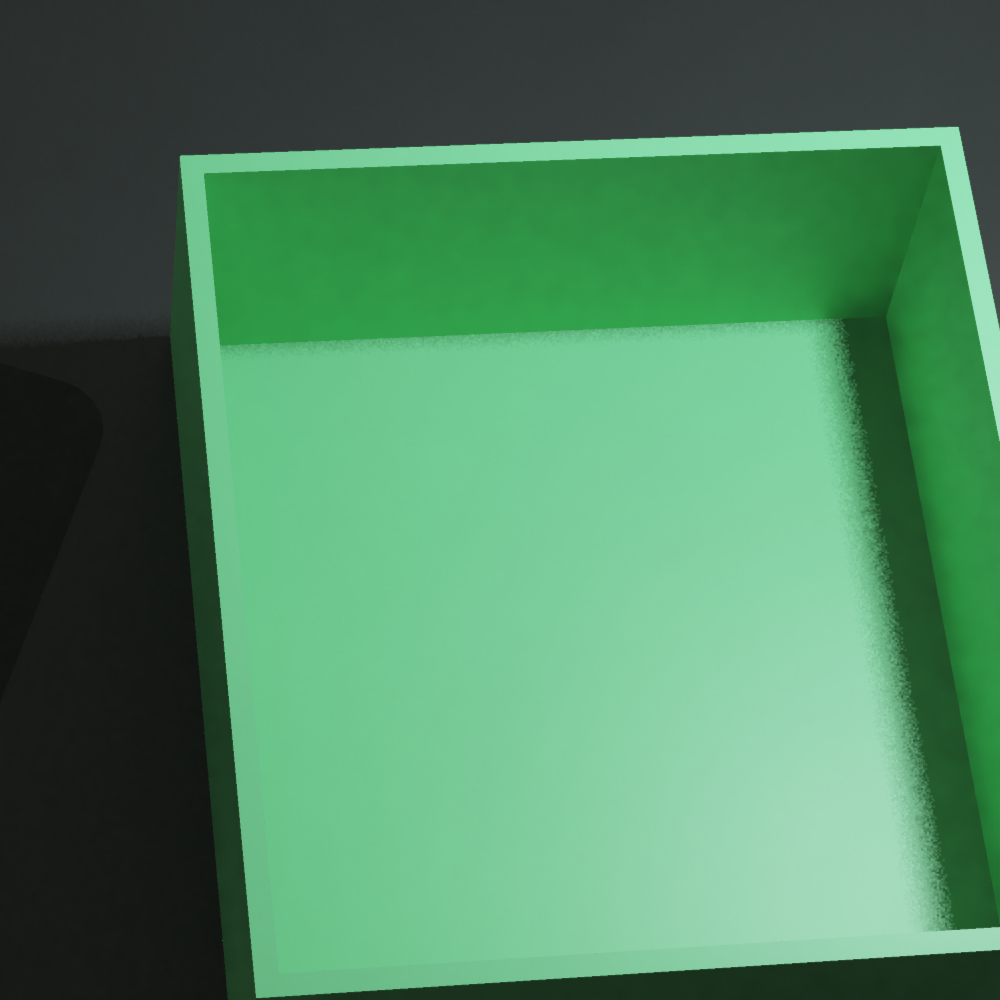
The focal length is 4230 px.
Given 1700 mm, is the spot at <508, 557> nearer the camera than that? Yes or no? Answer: yes
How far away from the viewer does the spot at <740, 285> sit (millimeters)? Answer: 1203 mm
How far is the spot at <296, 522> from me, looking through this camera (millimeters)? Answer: 1172 mm
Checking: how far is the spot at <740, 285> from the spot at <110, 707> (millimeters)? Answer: 218 mm
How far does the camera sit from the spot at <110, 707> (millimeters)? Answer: 1141 mm
